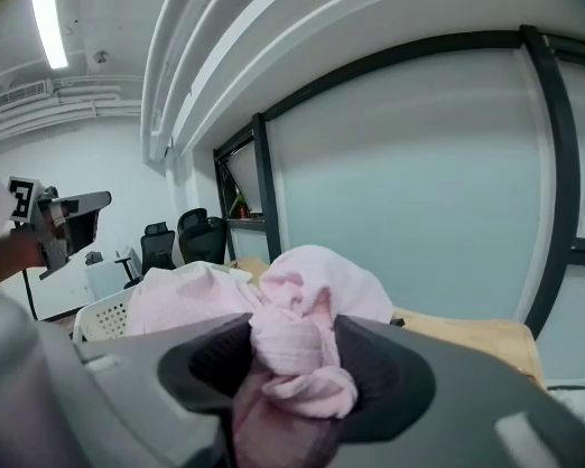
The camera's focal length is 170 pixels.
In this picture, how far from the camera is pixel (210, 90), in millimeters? The depth is 997 mm.
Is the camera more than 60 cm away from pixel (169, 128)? yes
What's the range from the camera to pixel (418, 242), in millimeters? Close to 722 mm.
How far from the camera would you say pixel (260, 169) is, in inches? 50.6 in.
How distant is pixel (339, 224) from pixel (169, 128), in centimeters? ~187.8 cm
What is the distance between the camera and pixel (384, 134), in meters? About 0.708 m from the camera.
